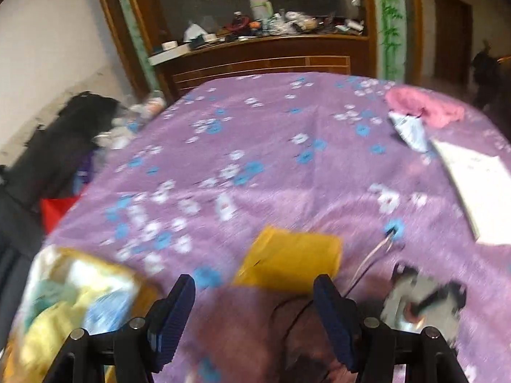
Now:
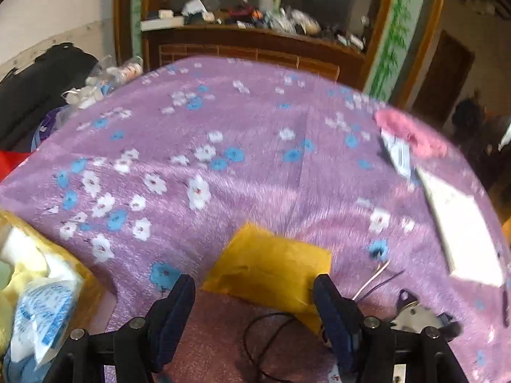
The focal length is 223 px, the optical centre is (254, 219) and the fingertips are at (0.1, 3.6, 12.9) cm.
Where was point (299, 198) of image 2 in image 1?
[310, 195]
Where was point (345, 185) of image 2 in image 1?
[357, 174]
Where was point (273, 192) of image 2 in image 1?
[286, 195]
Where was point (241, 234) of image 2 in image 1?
[262, 236]
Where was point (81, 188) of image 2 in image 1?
[129, 220]
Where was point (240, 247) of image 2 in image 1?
[261, 247]
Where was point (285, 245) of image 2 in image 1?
[299, 240]
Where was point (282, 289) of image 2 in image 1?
[300, 278]
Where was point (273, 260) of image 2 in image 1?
[289, 254]
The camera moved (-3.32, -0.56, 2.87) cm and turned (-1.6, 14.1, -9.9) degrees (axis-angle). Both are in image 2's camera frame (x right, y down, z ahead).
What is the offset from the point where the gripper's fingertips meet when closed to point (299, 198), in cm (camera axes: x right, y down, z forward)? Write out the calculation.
Match in image 1: (310, 195)
Lens distortion: small
With the camera's turn undone = (310, 195) rotated by (1.6, -14.1, 9.9) degrees = (258, 195)
Disparity in x = 258 - 299 = -41 px
Pixels from centre = 258 - 254 = 4 px
Depth = (focal length · move right - pixels from centre · move ahead) / disparity = (223 · (-3.32) - 4 · 2.87) / (-41) = (-740.36 - 11.48) / (-41) = -751.84 / (-41) = 18.3 cm
Right of the camera = (x - centre x) · depth / focal length = (299 - 254) · 18.3 / 223 = 3.7 cm
Down from the camera = (y - centre y) · depth / focal length = (198 - 219) · 18.3 / 223 = -1.7 cm
Offset = (right, down, depth) - fingertips = (3.7, -1.7, 18.3) - (0.1, 3.6, 12.9) = (3.6, -5.3, 5.4) cm
Between the fingers? no
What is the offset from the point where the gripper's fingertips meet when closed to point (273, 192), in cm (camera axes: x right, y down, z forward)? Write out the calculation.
Match in image 1: (286, 195)
Lens distortion: small
With the camera's turn undone = (286, 195) rotated by (1.6, -14.1, 9.9) degrees = (235, 190)
Disparity in x = 235 - 273 = -38 px
Pixels from centre = 235 - 254 = -19 px
Depth = (focal length · move right - pixels from centre · move ahead) / disparity = (223 · (-3.32) - (-19) · 2.87) / (-38) = (-740.36 - (-54.53)) / (-38) = -685.83 / (-38) = 18.0 cm
Right of the camera = (x - centre x) · depth / focal length = (273 - 254) · 18.0 / 223 = 1.5 cm
Down from the camera = (y - centre y) · depth / focal length = (192 - 219) · 18.0 / 223 = -2.2 cm
Offset = (right, down, depth) - fingertips = (1.5, -2.2, 18.0) - (0.1, 3.6, 12.9) = (1.4, -5.8, 5.1) cm
Between the fingers? no
